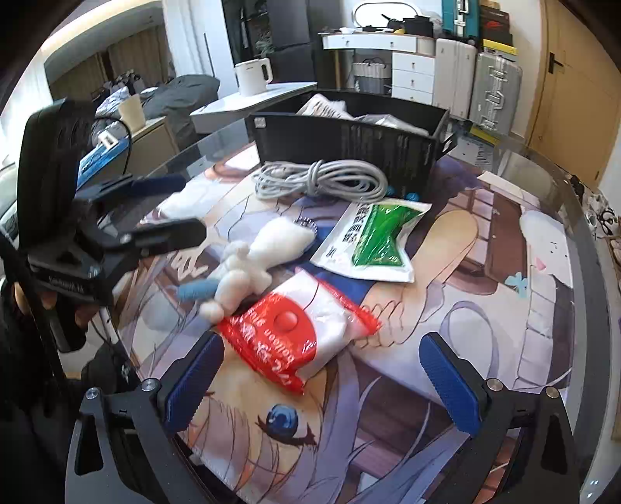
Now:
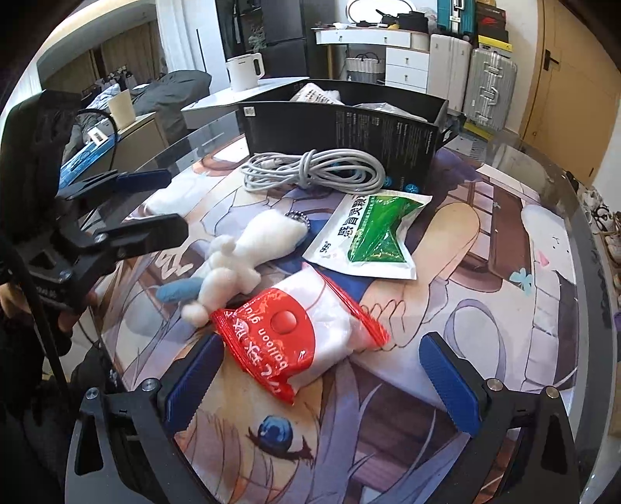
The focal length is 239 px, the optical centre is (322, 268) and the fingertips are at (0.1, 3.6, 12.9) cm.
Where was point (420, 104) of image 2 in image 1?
[421, 116]
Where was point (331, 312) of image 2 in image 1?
[326, 308]
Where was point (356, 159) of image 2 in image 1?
[360, 170]
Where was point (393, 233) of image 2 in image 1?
[393, 240]
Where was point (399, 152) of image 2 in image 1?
[400, 163]
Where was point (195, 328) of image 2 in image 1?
[211, 324]
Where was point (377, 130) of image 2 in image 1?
[380, 142]
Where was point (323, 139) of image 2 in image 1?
[329, 149]
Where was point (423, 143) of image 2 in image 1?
[422, 155]
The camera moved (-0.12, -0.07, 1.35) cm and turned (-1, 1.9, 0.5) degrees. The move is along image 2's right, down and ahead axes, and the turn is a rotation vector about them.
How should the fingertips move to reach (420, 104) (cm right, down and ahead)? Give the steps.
Same point in image 1: (421, 116)
Lens distortion: too large to triangulate
Depth ≈ 19.3 cm
Right of the camera ≈ 10.4 cm
Down from the camera ≈ -17.4 cm
Offset = (right, down, depth) − fingertips = (10.4, -17.4, 19.3) − (0.1, 3.6, 12.9) = (10.3, -21.0, 6.4) cm
Would closing now pinch that exact spot? no
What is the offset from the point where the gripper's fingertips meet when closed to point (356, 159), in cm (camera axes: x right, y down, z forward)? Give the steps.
Same point in image 1: (360, 170)
Lens distortion: small
Corrected for the turn = (360, 170) rotated by (1, -1.9, -0.5) degrees = (351, 165)
Disparity in y = 165 − 159 = 6 px, too small to triangulate
Depth ≈ 15.4 cm
Right of the camera ≈ 2.4 cm
Down from the camera ≈ -7.6 cm
Offset = (right, down, depth) − fingertips = (2.4, -7.6, 15.4) − (0.1, 3.6, 12.9) = (2.3, -11.2, 2.5) cm
Would closing now pinch that exact spot? no
